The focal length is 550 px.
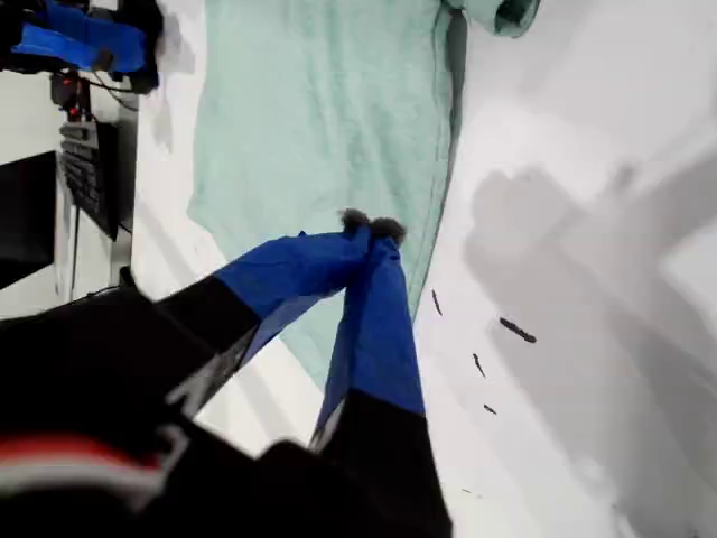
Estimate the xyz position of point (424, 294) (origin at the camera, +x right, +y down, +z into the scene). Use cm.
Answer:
(3.3, 1.2, 26.1)

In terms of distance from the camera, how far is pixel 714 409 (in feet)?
0.55

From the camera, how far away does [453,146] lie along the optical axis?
239 millimetres

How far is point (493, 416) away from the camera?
0.23 m

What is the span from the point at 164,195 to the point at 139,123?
0.361 ft

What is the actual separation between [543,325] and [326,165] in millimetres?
154

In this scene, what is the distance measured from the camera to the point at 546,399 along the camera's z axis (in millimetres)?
212

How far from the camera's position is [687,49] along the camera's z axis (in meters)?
0.16

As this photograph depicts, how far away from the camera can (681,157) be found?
0.17 m

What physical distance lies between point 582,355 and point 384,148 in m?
0.13

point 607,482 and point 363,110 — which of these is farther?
point 363,110

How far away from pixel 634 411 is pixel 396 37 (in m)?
0.18

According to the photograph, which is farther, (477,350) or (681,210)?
(477,350)

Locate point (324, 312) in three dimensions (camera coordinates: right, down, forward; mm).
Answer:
(-18, 26, 329)

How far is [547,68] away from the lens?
199 mm

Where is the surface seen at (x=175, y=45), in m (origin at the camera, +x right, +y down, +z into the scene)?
(-0.160, -0.200, 0.494)

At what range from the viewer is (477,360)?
0.24 m

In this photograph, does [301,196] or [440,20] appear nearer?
[440,20]

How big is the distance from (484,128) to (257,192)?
0.20 meters

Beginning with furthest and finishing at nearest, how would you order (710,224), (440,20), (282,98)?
(282,98), (440,20), (710,224)

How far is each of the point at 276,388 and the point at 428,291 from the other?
0.569ft

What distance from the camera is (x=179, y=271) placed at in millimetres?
529

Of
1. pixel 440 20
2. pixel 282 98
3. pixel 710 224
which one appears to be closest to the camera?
pixel 710 224
